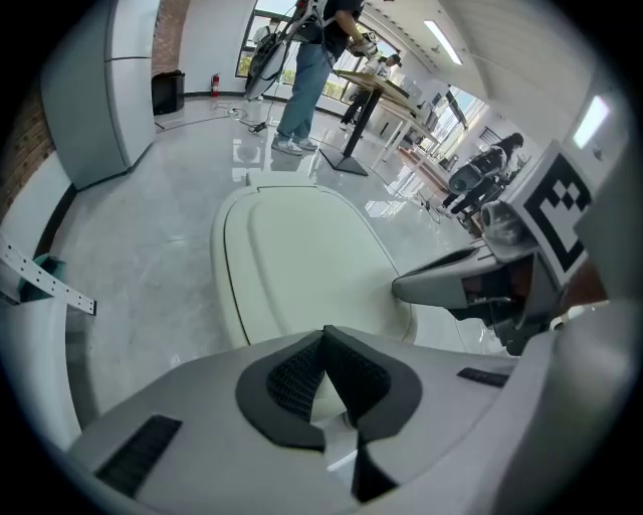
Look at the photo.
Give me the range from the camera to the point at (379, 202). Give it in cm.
110.4 centimetres
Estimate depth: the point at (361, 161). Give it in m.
1.505 metres
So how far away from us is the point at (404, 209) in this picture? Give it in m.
1.228 metres
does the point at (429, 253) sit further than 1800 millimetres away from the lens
no
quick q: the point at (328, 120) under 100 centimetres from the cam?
no
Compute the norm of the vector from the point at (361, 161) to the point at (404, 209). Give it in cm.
75.9 centimetres
